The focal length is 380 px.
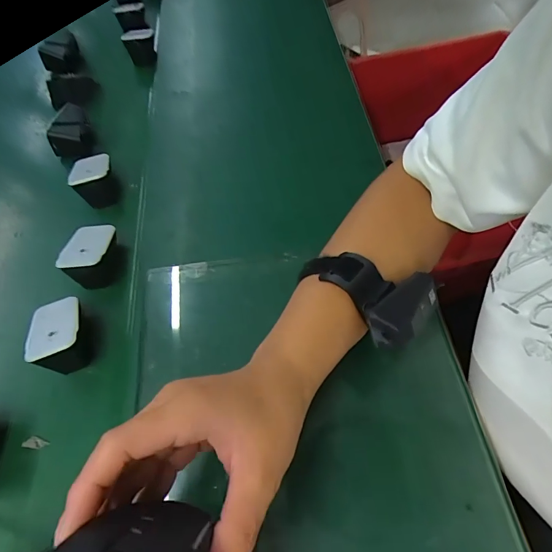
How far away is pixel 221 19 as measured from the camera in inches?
29.40

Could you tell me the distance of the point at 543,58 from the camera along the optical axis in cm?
23.0

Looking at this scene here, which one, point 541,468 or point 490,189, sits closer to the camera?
point 490,189

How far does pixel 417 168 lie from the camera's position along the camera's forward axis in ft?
1.084

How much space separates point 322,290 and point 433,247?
0.388ft

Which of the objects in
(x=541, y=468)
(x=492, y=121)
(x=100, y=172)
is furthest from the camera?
(x=100, y=172)

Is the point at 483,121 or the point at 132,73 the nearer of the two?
the point at 483,121

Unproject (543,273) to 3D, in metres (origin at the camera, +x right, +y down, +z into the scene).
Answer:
(0.188, -0.002, 0.268)

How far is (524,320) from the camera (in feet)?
0.988

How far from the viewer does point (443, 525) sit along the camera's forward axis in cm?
27.6

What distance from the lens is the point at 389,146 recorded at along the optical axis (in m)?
1.014

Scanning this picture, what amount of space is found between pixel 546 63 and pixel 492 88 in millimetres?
35

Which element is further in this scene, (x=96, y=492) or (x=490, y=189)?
(x=490, y=189)

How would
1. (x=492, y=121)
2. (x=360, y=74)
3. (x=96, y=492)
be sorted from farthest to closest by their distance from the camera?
(x=360, y=74)
(x=492, y=121)
(x=96, y=492)

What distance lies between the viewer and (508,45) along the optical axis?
0.247 metres

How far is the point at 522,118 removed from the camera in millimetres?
242

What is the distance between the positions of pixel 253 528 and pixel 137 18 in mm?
728

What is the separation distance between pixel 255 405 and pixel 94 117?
54.9cm

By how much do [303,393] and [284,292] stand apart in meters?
0.135

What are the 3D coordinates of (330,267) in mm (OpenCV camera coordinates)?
(43, -7, 302)

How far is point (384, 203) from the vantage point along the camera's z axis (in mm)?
338

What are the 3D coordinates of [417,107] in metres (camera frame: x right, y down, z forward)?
(0.351, -0.420, 0.944)

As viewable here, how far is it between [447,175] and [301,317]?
16.3cm
